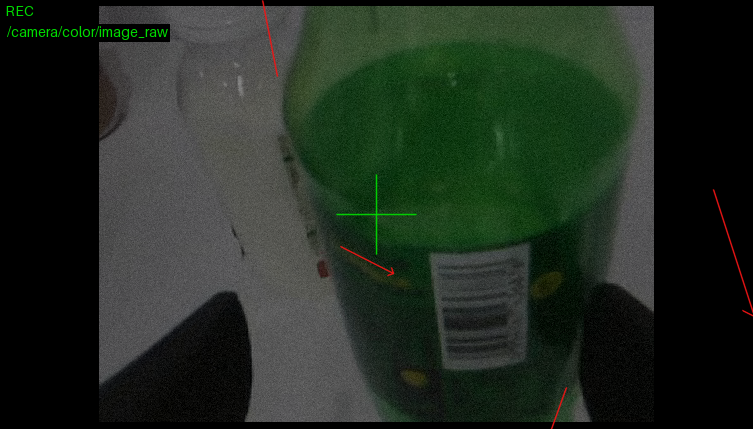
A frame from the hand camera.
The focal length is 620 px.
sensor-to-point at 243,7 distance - 19 cm
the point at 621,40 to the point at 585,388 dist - 32 cm
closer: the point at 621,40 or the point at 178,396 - the point at 178,396
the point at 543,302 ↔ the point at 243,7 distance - 13 cm
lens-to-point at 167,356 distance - 10 cm
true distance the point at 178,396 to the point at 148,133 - 31 cm
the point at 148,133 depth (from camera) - 38 cm
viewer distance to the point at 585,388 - 12 cm
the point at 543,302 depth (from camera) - 10 cm
